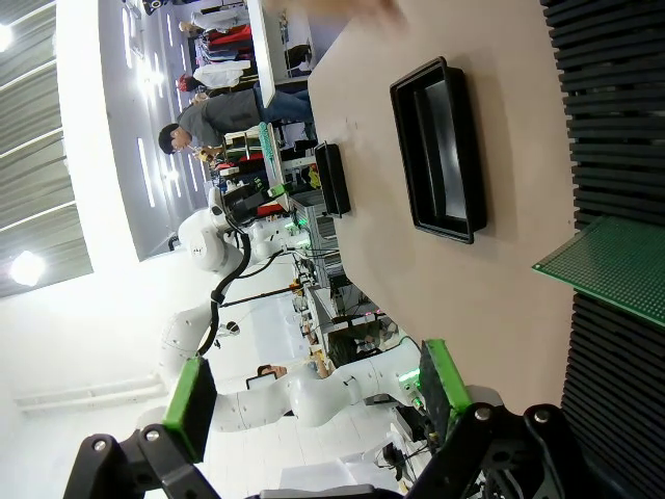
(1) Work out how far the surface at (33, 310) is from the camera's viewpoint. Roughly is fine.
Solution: 143 in
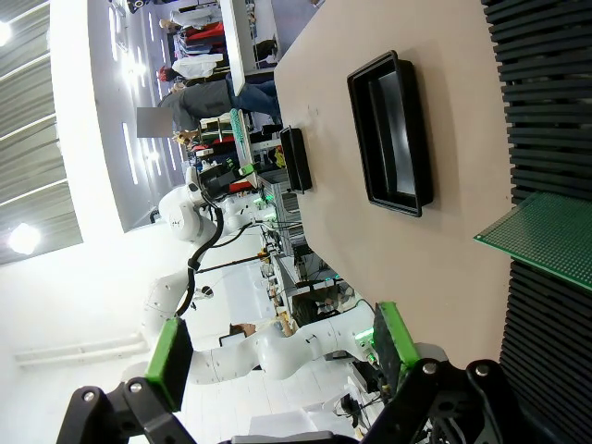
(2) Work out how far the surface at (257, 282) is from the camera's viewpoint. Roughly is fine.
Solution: 113 in
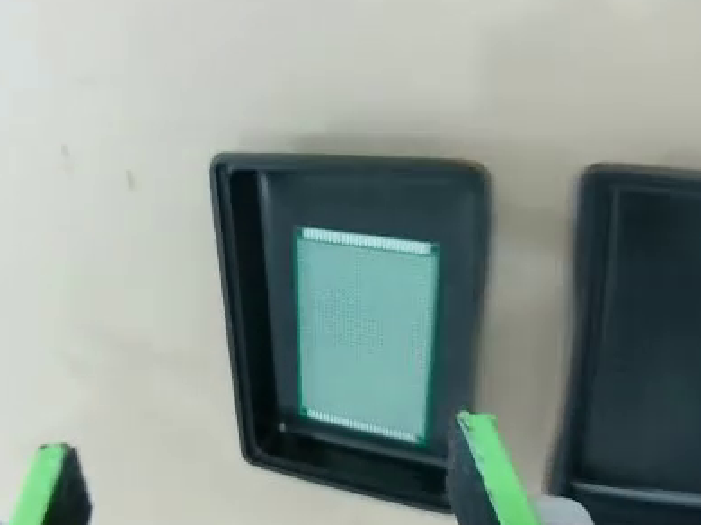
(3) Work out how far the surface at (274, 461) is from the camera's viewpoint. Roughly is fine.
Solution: 15 in
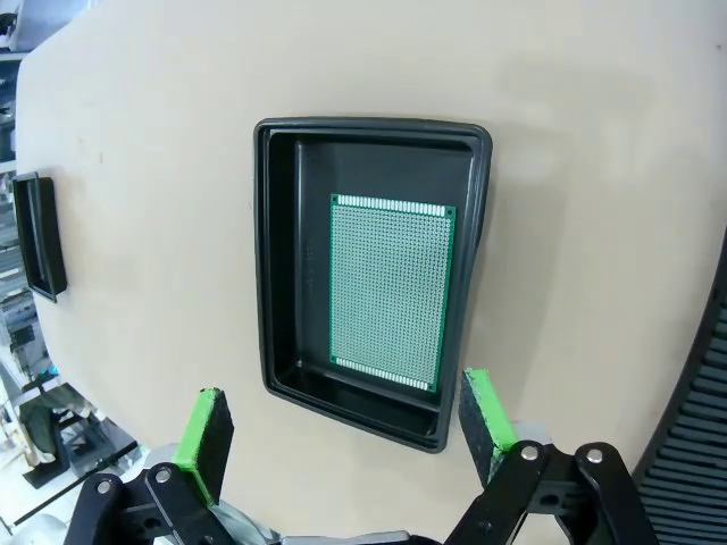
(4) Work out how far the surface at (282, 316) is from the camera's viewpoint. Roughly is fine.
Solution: 11 in
